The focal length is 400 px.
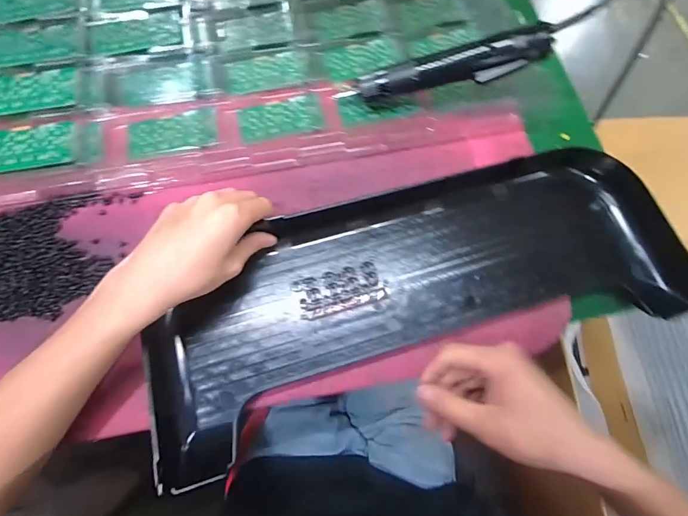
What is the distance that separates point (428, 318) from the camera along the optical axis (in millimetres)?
382

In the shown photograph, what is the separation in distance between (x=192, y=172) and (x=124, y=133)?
9.2cm

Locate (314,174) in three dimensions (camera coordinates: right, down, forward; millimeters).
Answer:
(-31, -92, 426)

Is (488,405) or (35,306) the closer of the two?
(488,405)

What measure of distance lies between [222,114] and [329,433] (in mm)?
407

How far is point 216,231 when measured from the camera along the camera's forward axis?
1.017 feet

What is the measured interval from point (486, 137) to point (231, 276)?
319 millimetres

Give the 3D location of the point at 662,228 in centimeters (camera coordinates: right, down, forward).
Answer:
(31.4, -3.0, 38.2)

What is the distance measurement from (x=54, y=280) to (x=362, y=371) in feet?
0.96

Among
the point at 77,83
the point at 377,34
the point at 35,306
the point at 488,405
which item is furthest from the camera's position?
the point at 377,34

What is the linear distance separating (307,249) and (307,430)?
260mm

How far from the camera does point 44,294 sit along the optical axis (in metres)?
0.37

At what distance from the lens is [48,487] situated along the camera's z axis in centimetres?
75.2

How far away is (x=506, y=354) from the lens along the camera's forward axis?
29.8cm

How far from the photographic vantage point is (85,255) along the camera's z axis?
0.39 metres

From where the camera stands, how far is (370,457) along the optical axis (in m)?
0.50

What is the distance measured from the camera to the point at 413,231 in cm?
41.2

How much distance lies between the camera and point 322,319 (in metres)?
0.38

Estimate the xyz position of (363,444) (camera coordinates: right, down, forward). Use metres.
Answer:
(0.025, 0.229, 0.520)

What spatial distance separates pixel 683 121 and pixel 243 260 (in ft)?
3.50

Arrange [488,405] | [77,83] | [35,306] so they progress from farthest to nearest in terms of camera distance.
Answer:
[77,83] → [35,306] → [488,405]

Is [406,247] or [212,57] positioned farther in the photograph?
[212,57]

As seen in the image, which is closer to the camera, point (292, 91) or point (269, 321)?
point (269, 321)
